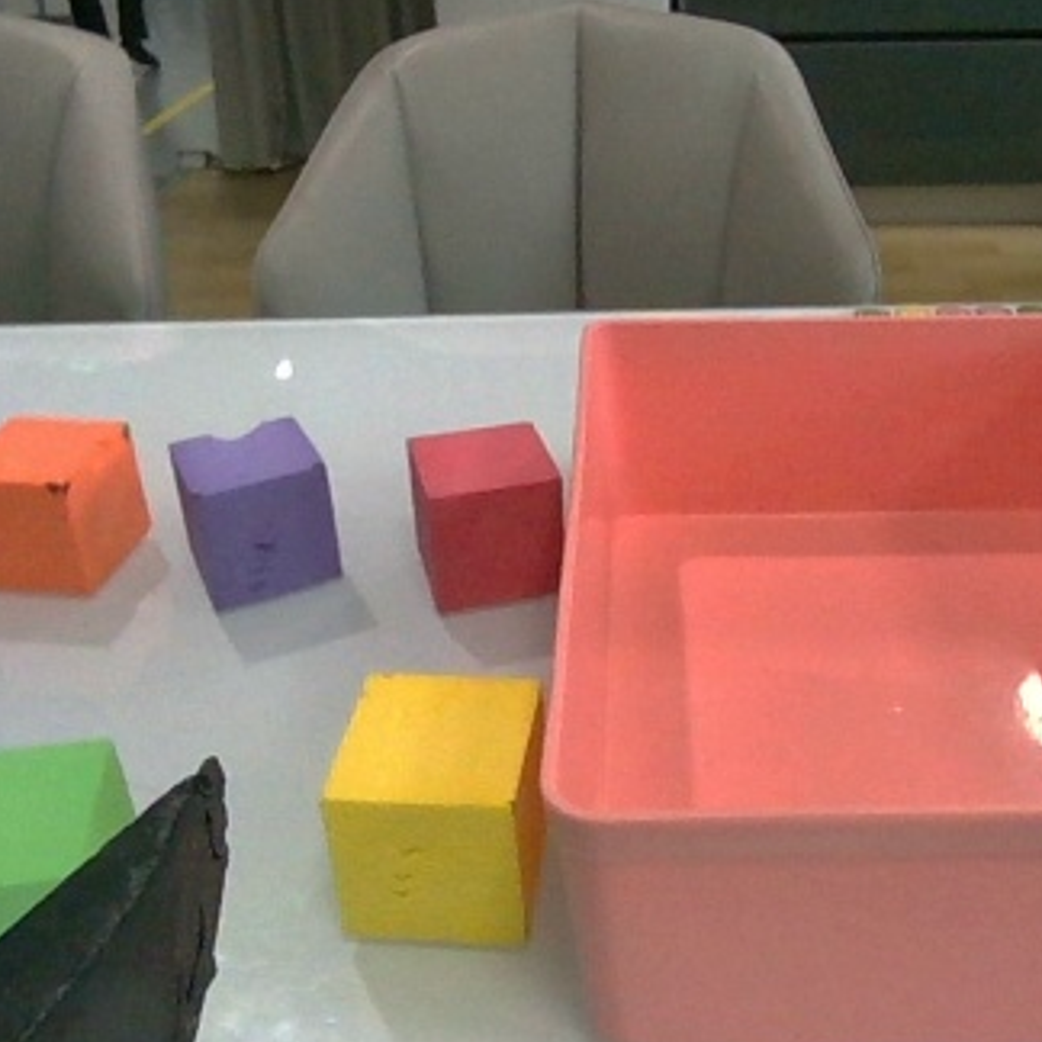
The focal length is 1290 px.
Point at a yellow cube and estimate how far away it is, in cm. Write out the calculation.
Location: (429, 802)
Edge pixels: (432, 676), (432, 940)
Size in pixels = 940 - 676 = 264 px
True size: about 8.4 cm
Distance = focal length * true size / size in pixels = 1290 * 8.4 / 264 = 41.0 cm
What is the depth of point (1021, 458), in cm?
61.9
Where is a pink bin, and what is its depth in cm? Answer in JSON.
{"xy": [953, 664], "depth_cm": 53.4}
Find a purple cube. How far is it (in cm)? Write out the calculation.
Location: (258, 503)
Edge pixels: (242, 437), (277, 597)
Size in pixels = sqrt((277 - 242)^2 + (597 - 437)^2) = 164 px
True size: about 7.5 cm
Distance = focal length * true size / size in pixels = 1290 * 7.5 / 164 = 59.0 cm
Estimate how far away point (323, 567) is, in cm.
59.3
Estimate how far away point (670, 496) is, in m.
0.636
